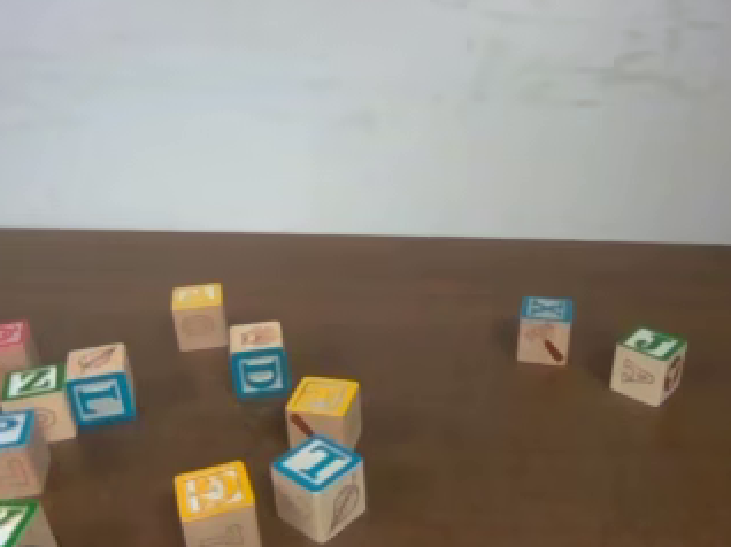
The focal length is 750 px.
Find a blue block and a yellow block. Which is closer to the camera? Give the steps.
Blue block: at (258, 366), depth ~ 43.0 cm
Yellow block: at (212, 488), depth ~ 32.3 cm
Depths: 32.3 < 43.0
Answer: yellow block
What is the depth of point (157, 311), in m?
0.53
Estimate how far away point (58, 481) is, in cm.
37.2
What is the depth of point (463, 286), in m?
0.56
